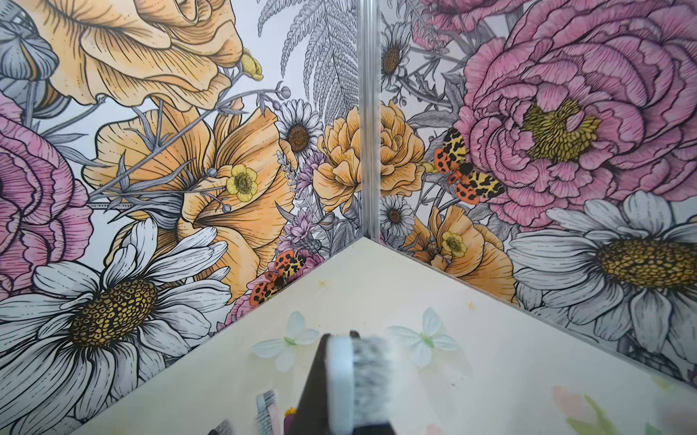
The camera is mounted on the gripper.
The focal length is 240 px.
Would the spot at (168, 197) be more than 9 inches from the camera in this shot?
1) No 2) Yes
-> 2)
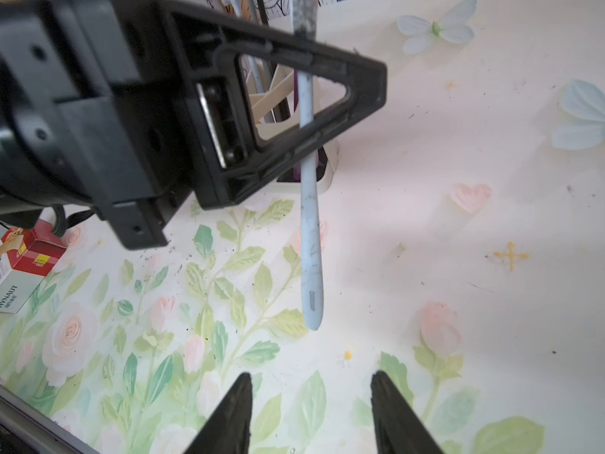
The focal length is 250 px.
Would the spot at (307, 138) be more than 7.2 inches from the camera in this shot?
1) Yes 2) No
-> 2)
